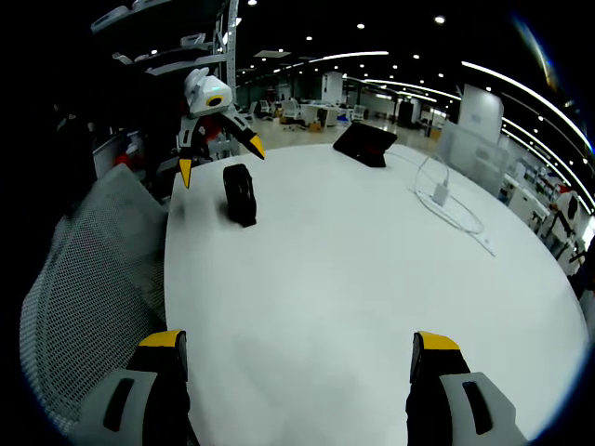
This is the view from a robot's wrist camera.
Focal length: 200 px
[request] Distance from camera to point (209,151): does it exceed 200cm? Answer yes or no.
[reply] no
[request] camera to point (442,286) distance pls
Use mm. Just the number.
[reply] 220
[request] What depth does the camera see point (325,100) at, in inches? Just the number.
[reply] 182.3
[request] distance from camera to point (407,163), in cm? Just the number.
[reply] 57.3
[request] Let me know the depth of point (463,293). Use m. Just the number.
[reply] 0.207
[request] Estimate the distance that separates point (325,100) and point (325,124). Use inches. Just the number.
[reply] 58.7
